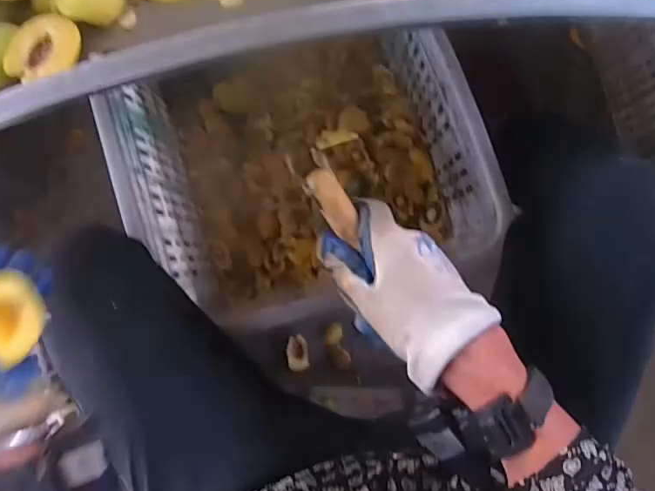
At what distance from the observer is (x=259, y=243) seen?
706 mm

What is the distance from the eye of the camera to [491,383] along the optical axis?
30.2cm

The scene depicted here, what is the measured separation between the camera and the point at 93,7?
0.347 meters

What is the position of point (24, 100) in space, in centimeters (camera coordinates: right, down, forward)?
(-20.6, -10.8, 32.4)

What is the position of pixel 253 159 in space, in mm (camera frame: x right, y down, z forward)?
(-99, -118, 727)

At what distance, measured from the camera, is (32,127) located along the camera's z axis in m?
0.743

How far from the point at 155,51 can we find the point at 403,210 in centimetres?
41.4

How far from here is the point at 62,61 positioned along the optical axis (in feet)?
1.141

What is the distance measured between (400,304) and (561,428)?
0.132 meters

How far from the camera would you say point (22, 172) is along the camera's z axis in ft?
2.457

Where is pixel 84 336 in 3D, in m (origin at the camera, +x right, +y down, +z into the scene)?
(-0.185, 0.068, 0.377)

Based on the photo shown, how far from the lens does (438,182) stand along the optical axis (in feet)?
2.240

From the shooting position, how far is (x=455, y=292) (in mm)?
330

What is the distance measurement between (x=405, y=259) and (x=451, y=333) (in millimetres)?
53

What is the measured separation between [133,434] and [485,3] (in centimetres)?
40.6

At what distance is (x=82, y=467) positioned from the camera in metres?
0.296
